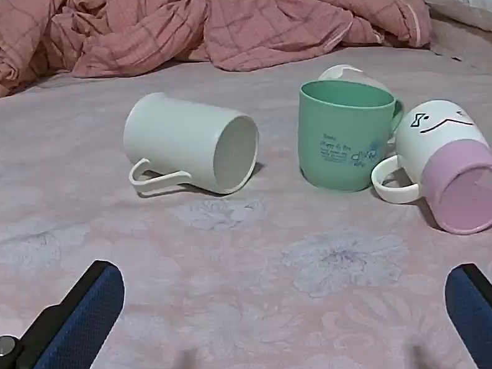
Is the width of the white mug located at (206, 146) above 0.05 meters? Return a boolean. true
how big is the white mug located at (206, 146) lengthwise I'd put the white mug located at (206, 146) at 0.132 meters.
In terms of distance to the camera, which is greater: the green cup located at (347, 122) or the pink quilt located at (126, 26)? My answer is the pink quilt.
